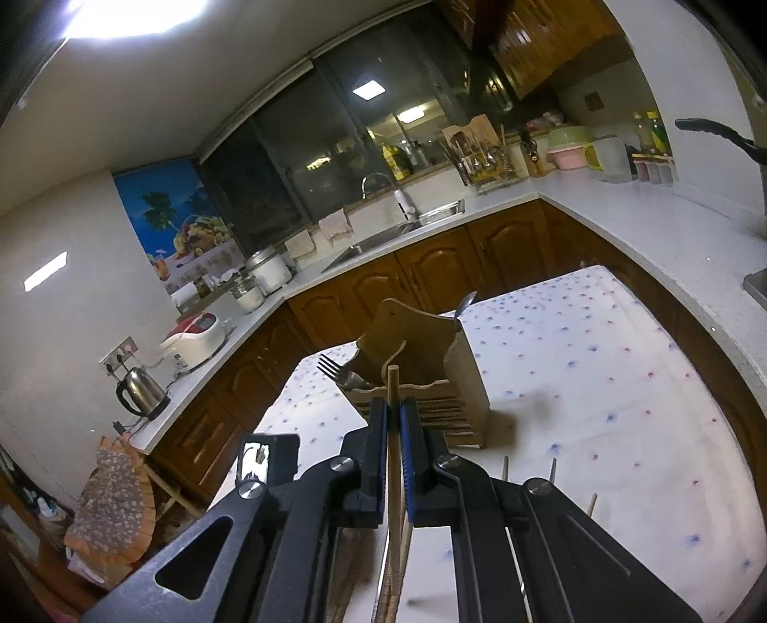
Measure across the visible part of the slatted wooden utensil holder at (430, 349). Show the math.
Real span ≈ 16.4 cm
Edge pixels: (357, 352), (486, 392)
Apparent span = √((486 − 357)² + (392 − 352)²) = 135 px
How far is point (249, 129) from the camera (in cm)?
169.3
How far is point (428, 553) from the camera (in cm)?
22.8
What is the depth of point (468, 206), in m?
1.289
